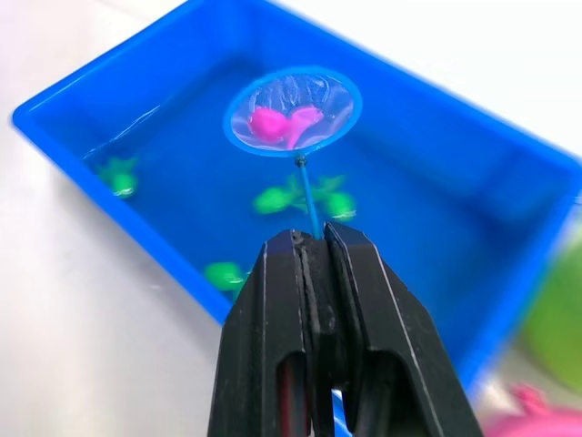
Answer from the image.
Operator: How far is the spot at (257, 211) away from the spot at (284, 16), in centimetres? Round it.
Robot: 14cm
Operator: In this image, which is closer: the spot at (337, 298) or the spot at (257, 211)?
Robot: the spot at (337, 298)
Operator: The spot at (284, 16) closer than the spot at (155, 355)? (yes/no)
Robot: no
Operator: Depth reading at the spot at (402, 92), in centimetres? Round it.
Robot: 22cm
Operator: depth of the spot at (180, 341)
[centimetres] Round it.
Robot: 21cm
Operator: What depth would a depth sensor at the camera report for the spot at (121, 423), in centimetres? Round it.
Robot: 20cm
